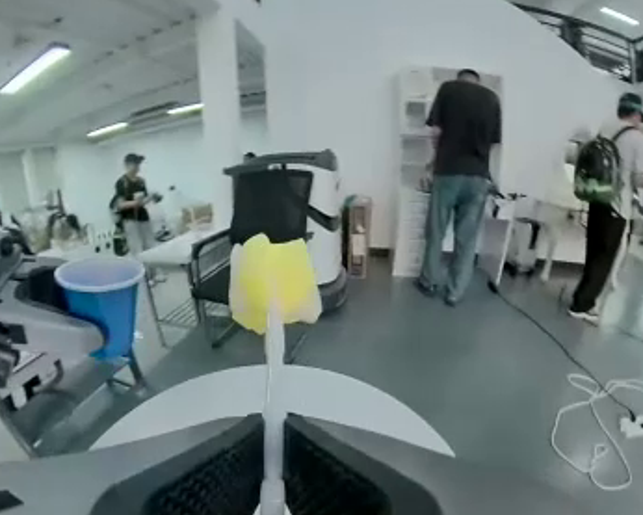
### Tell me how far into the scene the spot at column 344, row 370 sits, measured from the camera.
About 56.2 inches

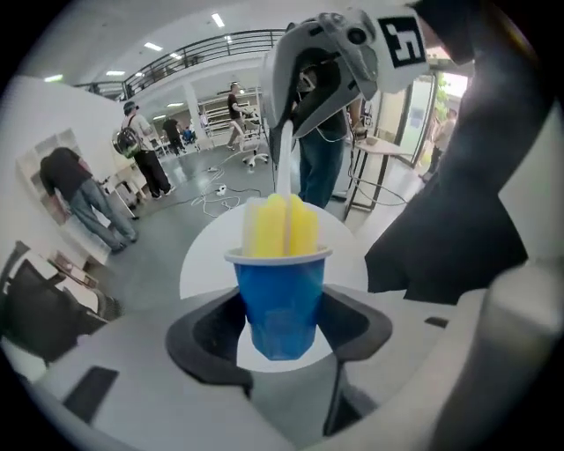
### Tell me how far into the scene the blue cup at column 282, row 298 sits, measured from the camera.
About 2.6 inches

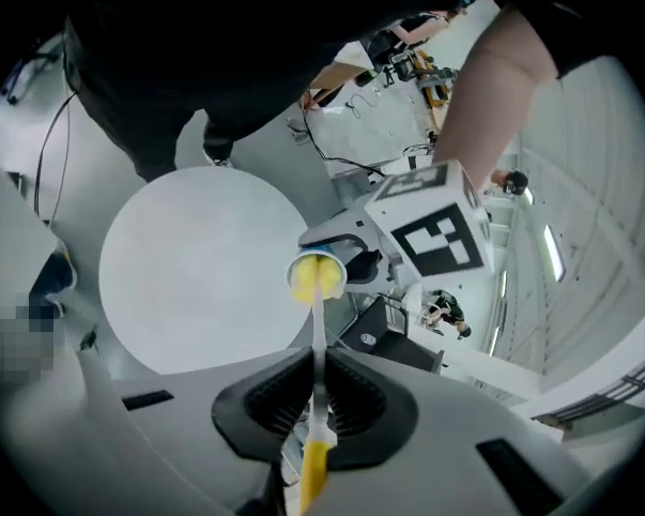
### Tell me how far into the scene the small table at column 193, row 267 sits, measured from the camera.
About 10.6 inches

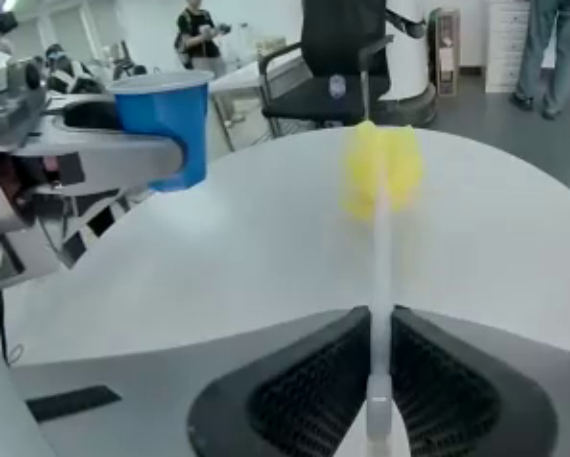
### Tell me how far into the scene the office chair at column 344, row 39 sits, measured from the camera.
About 47.1 inches

